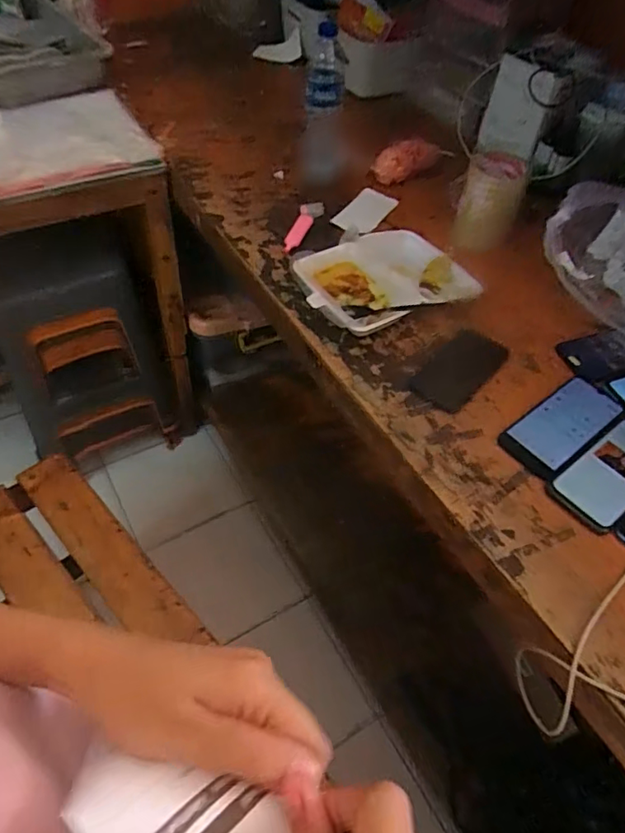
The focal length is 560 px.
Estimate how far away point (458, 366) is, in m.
0.744
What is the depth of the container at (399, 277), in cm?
82.4
